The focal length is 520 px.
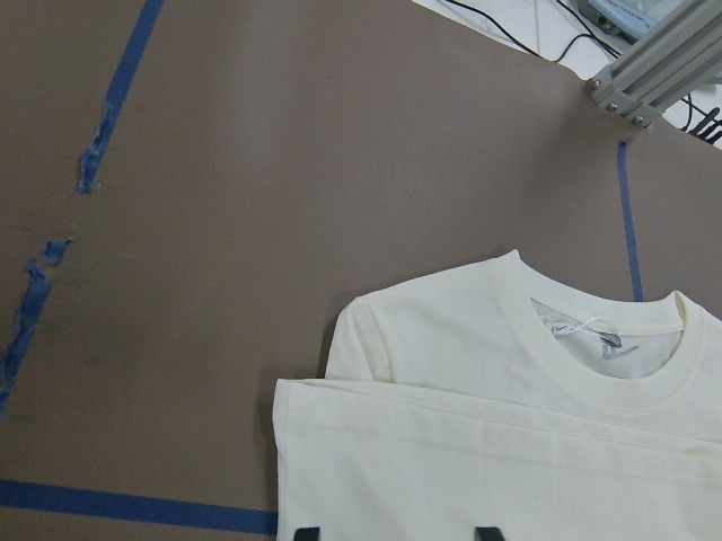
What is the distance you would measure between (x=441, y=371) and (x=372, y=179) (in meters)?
0.134

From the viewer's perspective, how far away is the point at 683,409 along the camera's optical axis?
391 millimetres

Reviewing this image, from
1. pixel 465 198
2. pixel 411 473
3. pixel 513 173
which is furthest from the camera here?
pixel 513 173

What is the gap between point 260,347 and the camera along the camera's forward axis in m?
0.281

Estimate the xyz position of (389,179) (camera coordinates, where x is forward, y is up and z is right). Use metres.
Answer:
(0.359, 0.064, 0.019)

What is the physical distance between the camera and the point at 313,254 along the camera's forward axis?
1.032 ft

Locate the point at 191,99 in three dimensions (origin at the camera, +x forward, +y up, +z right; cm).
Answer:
(32.0, 10.6, -10.4)

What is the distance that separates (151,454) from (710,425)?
0.394 meters

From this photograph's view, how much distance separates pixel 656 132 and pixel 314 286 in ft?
1.341

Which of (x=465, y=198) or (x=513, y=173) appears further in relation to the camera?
(x=513, y=173)

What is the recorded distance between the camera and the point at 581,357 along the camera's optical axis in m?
0.369

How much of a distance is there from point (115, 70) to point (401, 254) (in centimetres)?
20.3

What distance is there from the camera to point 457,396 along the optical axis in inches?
12.49

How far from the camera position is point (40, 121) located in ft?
0.911

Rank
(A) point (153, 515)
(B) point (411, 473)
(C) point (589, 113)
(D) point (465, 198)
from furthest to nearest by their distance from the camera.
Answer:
(C) point (589, 113) → (D) point (465, 198) → (B) point (411, 473) → (A) point (153, 515)

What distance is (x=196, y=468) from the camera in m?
0.247

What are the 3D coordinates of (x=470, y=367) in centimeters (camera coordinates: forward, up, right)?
(32.8, -5.9, 6.8)

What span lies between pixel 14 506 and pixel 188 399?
0.080m

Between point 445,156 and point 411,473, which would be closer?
point 411,473

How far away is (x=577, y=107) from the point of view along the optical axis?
47.7 centimetres

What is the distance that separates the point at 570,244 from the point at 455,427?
0.185 m

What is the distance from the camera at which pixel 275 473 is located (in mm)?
260

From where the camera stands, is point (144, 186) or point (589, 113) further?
point (589, 113)
